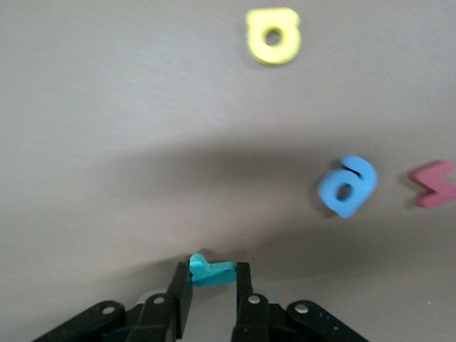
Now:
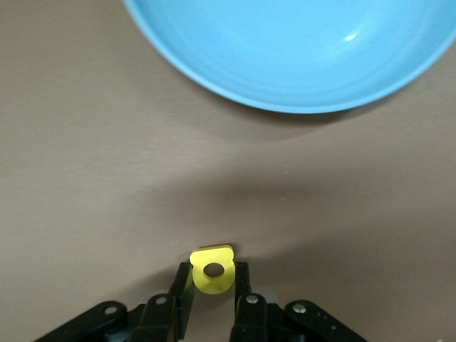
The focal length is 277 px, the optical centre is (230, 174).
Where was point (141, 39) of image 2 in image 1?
out of view
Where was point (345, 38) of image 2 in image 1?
out of view
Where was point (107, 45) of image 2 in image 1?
out of view
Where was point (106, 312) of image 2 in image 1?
on the gripper
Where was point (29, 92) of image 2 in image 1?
out of view
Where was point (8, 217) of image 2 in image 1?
out of view
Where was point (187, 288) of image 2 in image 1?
on the gripper
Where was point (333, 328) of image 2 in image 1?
on the gripper
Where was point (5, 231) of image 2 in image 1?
out of view
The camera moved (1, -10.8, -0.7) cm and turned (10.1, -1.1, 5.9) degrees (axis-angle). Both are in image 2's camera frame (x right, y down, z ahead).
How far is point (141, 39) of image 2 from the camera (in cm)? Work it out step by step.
Match in image 1: out of view, so can't triangulate
Depth ≈ 16.6 cm
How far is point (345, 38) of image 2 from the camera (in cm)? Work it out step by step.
Match in image 1: out of view, so can't triangulate
Depth ≈ 16.8 cm
